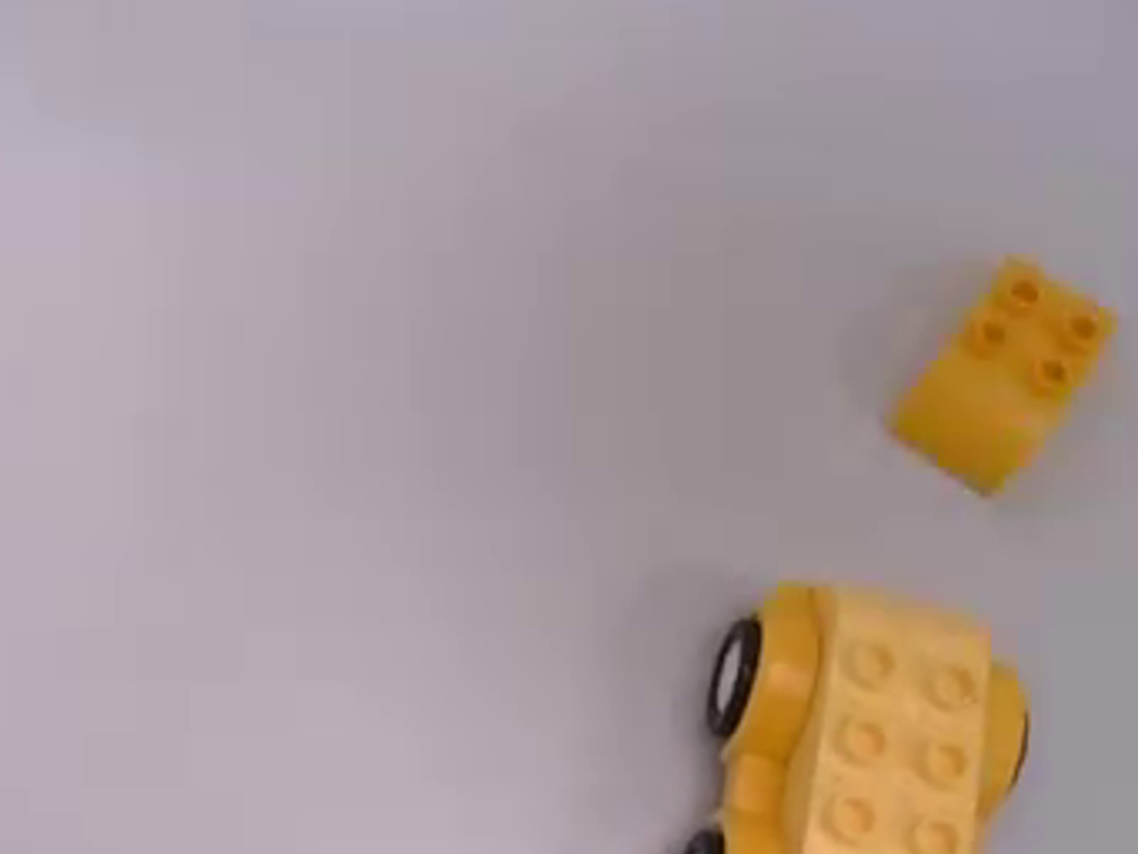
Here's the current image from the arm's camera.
The real-world width of the small yellow block seen at (1002, 375) is close to 32 mm.
The small yellow block seen at (1002, 375) is at a depth of 310 mm.
The actual length of the small yellow block seen at (1002, 375) is close to 54 mm.
